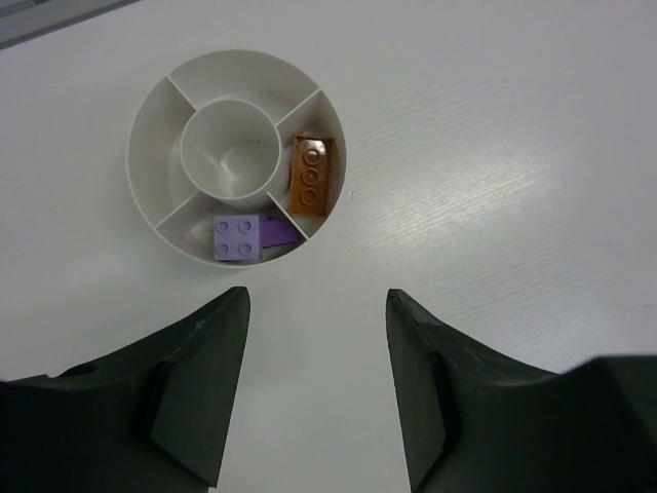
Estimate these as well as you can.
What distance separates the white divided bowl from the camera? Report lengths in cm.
27.4 cm
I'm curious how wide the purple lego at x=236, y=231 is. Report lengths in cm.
3.1 cm
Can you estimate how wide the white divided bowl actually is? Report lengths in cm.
14.8 cm
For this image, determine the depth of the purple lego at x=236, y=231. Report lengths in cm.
28.1 cm
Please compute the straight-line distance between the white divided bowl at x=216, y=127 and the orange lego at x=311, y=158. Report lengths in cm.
7.7 cm
